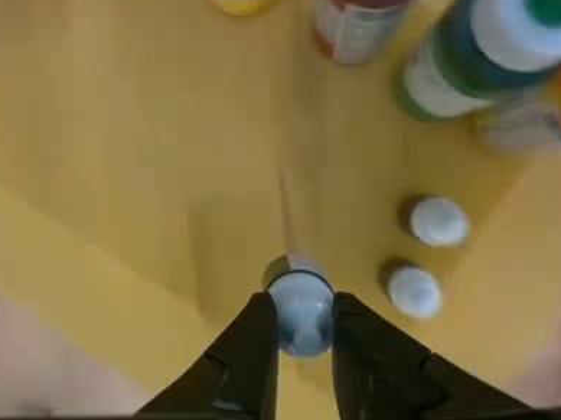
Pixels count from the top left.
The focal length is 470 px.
Measured from the camera, the white cap at [416, 293] is 0.170 meters away.
Side to side, the width of the white cap at [416, 293] is about 0.020 meters.
